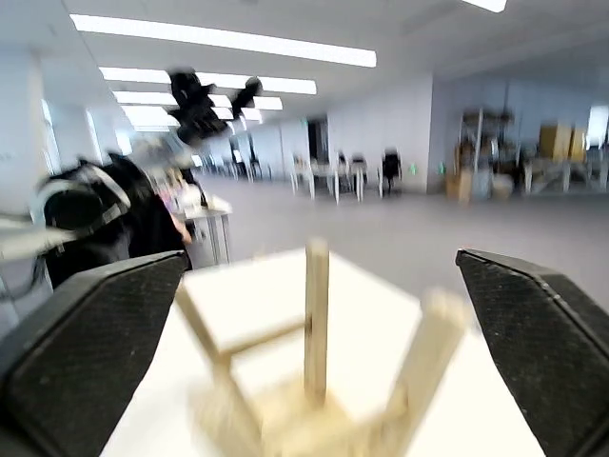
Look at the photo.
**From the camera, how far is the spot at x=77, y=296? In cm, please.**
6.2 cm

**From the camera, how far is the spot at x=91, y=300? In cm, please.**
6.2 cm

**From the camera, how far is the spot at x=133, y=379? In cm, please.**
7.5 cm

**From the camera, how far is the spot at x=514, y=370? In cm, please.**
7.3 cm

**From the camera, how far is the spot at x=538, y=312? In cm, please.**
6.5 cm

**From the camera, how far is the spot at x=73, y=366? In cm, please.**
5.9 cm

